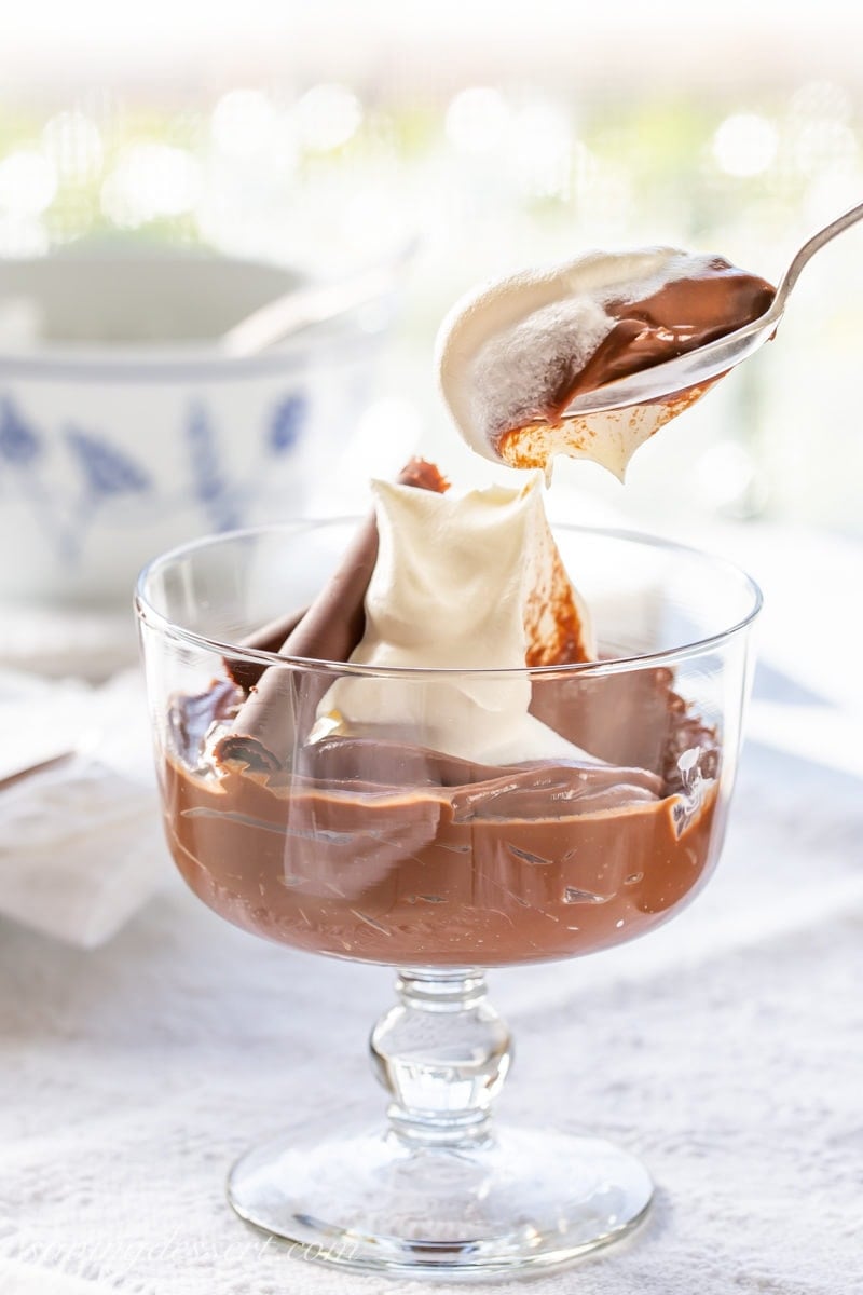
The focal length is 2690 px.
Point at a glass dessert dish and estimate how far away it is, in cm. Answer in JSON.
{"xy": [442, 869], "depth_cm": 39.7}
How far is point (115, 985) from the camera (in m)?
0.491
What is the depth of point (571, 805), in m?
0.399
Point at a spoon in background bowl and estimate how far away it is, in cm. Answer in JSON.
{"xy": [312, 307], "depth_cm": 65.0}
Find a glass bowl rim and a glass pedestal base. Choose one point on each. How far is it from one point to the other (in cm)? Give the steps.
Glass bowl rim: pixel (443, 669), depth ≈ 38.6 cm
Glass pedestal base: pixel (441, 1200), depth ≈ 43.0 cm
Gap across the image ≈ 8.5 cm
Depth gap = 43.0 - 38.6 = 4.4 cm
Distance = sqrt(gap across the image^2 + depth gap^2) = sqrt(8.5^2 + 4.4^2) = 9.6 cm
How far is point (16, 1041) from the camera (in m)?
0.470
